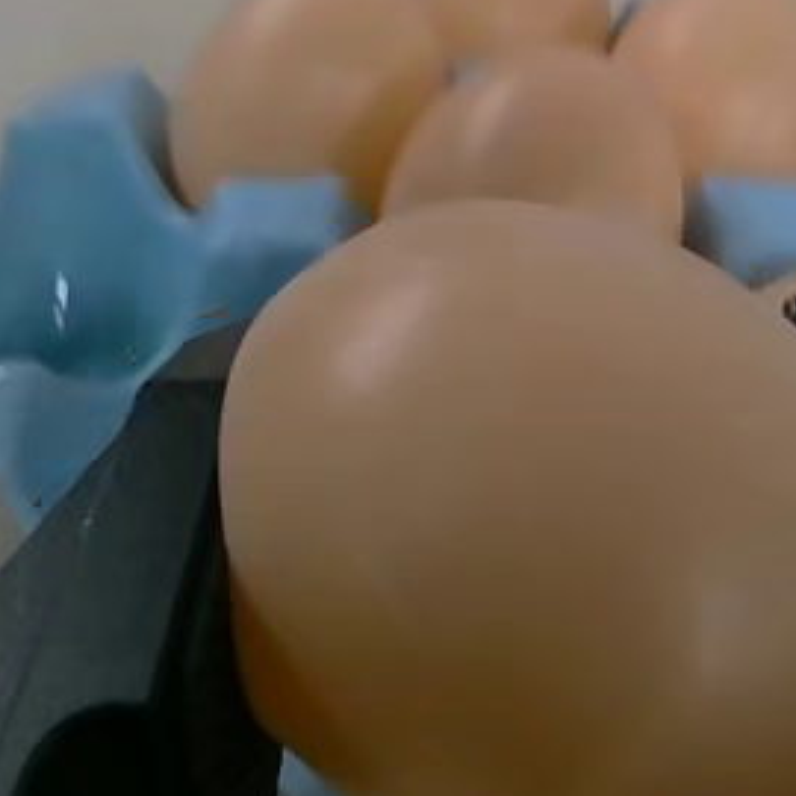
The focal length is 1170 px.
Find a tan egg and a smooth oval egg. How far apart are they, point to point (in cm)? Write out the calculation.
Tan egg: at (588, 594), depth ≈ 6.2 cm
Smooth oval egg: at (543, 125), depth ≈ 15.7 cm
Gap in the image plane ≈ 3.6 cm
Depth gap = 15.7 − 6.2 = 9.5 cm
Total distance = √(gap in the image plane² + depth gap²) = √(3.6² + 9.5²) = 10.2 cm
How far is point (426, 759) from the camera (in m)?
0.063
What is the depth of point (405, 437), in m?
0.065
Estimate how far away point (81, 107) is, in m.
0.175
